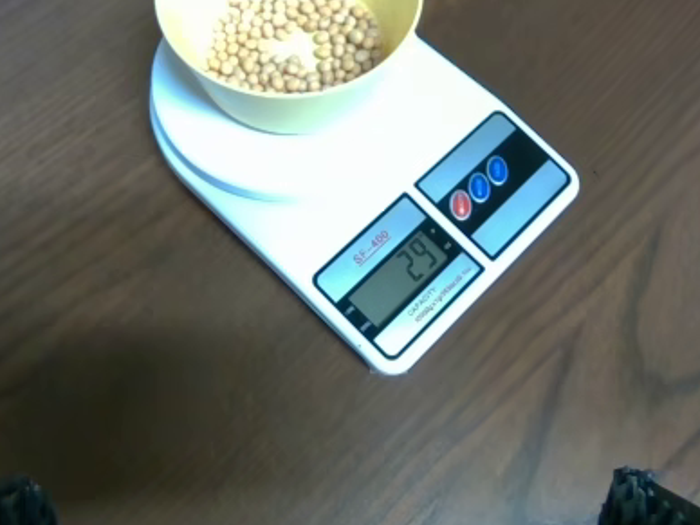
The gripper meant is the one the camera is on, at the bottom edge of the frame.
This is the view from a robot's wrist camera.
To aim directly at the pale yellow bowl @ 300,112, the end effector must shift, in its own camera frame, up.
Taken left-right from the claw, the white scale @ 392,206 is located 3 cm to the right.
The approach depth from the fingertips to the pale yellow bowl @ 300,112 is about 20 cm.
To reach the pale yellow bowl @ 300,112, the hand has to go left.
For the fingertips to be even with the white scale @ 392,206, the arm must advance 21 cm.
